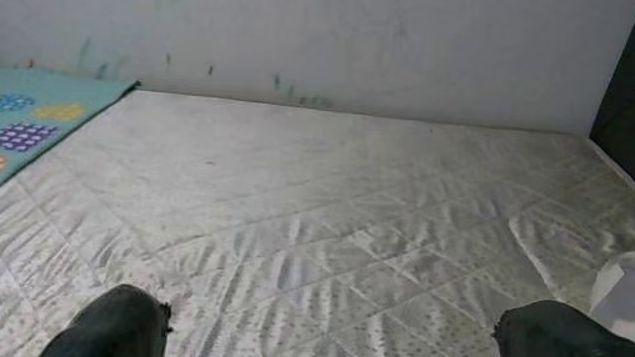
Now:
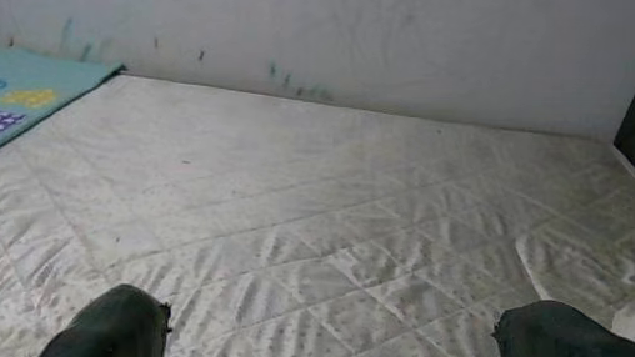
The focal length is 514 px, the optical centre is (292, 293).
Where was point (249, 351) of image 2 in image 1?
[292, 310]
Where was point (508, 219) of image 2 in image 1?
[499, 202]
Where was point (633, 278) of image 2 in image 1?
[612, 247]
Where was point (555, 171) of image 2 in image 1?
[537, 162]
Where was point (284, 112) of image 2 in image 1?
[290, 119]
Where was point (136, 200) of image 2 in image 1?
[173, 195]
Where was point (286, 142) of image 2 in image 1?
[297, 144]
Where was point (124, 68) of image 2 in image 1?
[139, 83]
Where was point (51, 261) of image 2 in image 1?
[109, 246]
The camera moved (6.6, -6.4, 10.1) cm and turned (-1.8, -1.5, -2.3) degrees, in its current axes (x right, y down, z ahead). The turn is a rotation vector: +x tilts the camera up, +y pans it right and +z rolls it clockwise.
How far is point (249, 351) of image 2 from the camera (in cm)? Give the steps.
In image 1: (292, 310)
Lens distortion: small
Corrected for the turn = (292, 310) rotated by (1.8, 1.5, 2.3) degrees = (305, 294)
Parallax in y = 294 - 351 = -57 px
Pixels from centre = 294 - 293 = 1 px
Depth = (focal length * move down - pixels from centre * move ahead) / parallax = (514 * (-6.4) - 1 * 10.1) / (-57) = (-3289.6 - 10.1) / (-57) = -3299.7 / (-57) = 57.9 cm
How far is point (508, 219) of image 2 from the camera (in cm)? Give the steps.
In image 1: (499, 202)
Lens distortion: small
Corrected for the turn = (499, 202) rotated by (1.8, 1.5, 2.3) degrees = (520, 193)
Parallax in y = 193 - 219 = -26 px
Pixels from centre = 193 - 293 = -100 px
Depth = (focal length * move down - pixels from centre * move ahead) / parallax = (514 * (-6.4) - (-100) * 10.1) / (-26) = (-3289.6 - (-1010)) / (-26) = -2279.6 / (-26) = 87.7 cm
